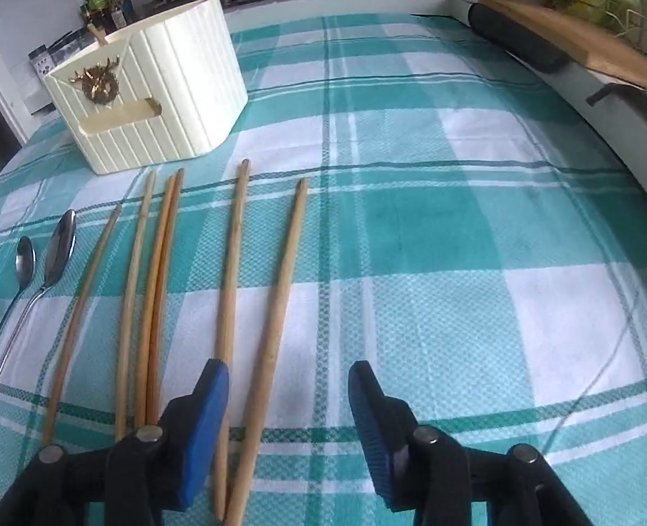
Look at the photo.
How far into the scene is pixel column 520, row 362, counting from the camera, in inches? I'd estimate 5.4 in.
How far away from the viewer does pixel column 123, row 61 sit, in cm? The camera is 19.6 cm from pixel column 123, row 61.
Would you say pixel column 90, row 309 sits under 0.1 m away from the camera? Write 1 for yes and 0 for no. 0
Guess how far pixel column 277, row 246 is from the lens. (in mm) Approximately 199 mm.
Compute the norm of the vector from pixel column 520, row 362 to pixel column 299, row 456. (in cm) They're about 10.8 cm apart.
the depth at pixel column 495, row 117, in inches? Close to 10.4 in.
